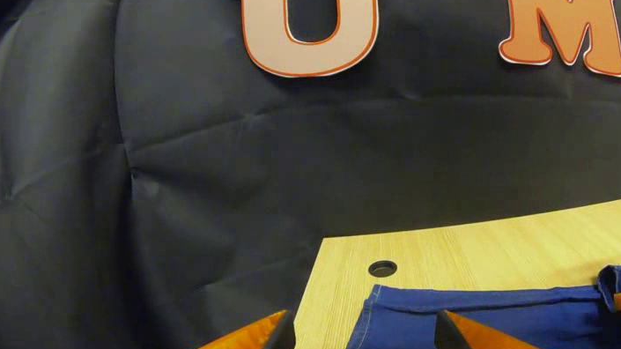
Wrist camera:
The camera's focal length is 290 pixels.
Prompt: How far apart are the spot at 379,233 and the spot at 488,246 in real space, point to point?
Response: 0.246m.

Prompt: Please determine how far apart the spot at 513,66 and the spot at 189,197 are.
Response: 0.717m.

Prompt: The spot at 332,133 and the spot at 379,233: which one is nearer to the camera?
Response: The spot at 332,133.

Prompt: Is the spot at 513,66 at less than 0.2m from the camera? True or false?
Response: False.

Prompt: the spot at 488,246 or the spot at 237,277 nearer to camera
Response: The spot at 488,246.

Prompt: Let me know the depth of the spot at 189,197.
Response: 0.574m.

Prompt: Is the gap between the camera and the spot at 302,141 smaller than 0.9m? True or false?
Response: True.

